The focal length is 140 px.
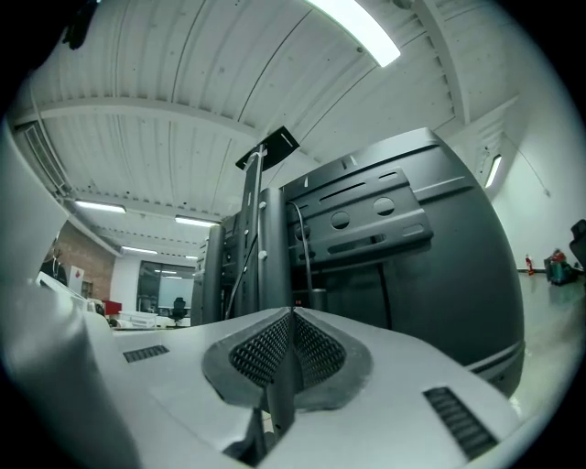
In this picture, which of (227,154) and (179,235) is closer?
(227,154)

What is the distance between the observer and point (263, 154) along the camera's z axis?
40.5 cm

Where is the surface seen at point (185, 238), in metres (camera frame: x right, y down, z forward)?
(-2.912, -0.025, 3.299)

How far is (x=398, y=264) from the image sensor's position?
0.200 meters

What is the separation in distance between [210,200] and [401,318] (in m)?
2.714

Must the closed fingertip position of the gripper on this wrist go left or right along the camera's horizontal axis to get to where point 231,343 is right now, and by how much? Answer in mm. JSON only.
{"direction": "left", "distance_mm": 20}

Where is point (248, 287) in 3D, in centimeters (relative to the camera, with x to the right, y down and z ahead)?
(-8.3, 9.4, 25.9)

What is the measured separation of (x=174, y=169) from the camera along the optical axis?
1.491 m

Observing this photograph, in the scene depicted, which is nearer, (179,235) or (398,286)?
(398,286)

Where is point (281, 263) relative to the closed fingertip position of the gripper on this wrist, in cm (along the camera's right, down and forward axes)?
(-0.6, -1.9, 9.0)

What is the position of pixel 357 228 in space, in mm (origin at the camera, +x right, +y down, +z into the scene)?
(94, -15, 182)

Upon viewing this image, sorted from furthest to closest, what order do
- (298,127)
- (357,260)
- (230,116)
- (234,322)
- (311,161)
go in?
(311,161), (298,127), (230,116), (357,260), (234,322)

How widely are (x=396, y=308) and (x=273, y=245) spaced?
22.4cm

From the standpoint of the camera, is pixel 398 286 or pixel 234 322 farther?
pixel 398 286

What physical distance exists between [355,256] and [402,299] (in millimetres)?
119

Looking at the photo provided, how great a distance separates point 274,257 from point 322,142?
6.060 feet

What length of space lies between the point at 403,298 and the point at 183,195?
282.2 centimetres

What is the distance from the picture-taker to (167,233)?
289.6 centimetres

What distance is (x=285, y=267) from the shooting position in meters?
0.198

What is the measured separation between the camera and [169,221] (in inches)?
97.76

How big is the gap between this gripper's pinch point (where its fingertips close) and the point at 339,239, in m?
0.127

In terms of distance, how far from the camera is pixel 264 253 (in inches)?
7.81

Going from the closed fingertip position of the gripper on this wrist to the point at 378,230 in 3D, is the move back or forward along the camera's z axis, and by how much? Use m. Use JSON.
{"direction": "forward", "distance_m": 0.058}

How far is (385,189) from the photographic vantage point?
173 millimetres

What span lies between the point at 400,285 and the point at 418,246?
0.085 m

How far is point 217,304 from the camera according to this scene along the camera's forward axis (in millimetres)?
291

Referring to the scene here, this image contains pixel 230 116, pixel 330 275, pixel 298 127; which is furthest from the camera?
pixel 298 127
